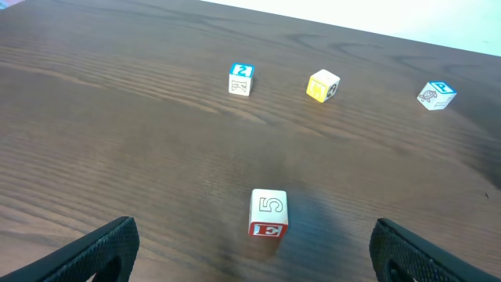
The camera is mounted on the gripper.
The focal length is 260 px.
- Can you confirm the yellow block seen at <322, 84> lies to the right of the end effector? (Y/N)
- Y.
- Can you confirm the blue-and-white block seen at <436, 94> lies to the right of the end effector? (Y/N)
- Y.
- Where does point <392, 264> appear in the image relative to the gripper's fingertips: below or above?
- Below.
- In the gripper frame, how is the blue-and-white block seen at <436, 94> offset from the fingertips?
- Right: 25.8 cm; down: 2.4 cm; forward: 27.6 cm.
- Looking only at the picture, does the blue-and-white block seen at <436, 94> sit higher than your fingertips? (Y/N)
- Y.
